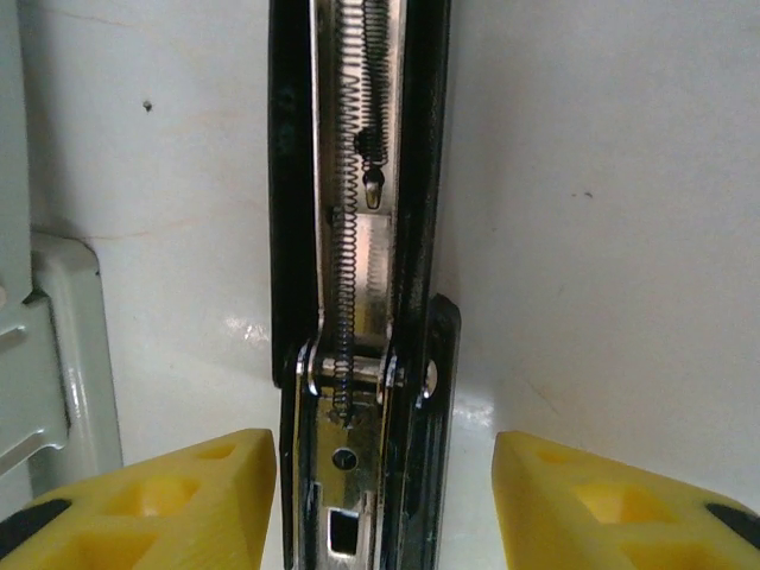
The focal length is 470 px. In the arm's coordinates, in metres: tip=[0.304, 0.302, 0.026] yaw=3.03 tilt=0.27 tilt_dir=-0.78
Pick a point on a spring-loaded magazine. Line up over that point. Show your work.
Spring-loaded magazine: at (356, 238)
Spot straight below the gripper: (384, 451)
Gap right in the picture ≈ -0.003 m
Gap up in the picture ≈ 0.045 m
Picture right, in the arm's axes = (cos(yaw), sin(yaw)) = (cos(3.03), sin(3.03)) = (-0.994, 0.111)
Picture up, in the arm's axes = (-sin(yaw), cos(yaw)) = (-0.111, -0.994)
Move = gap right × picture right + gap up × picture up = -0.003 × (-0.994, 0.111) + 0.045 × (-0.111, -0.994) = (-0.002, -0.045) m
Goal = tip + move = (0.304, 0.302) + (-0.002, -0.045) = (0.302, 0.257) m
Distance to move = √((-0.002)² + (-0.045)²) = 0.045 m
Lined up before moving (within 0.02 m)? 0.045 ≥ 0.02, so no
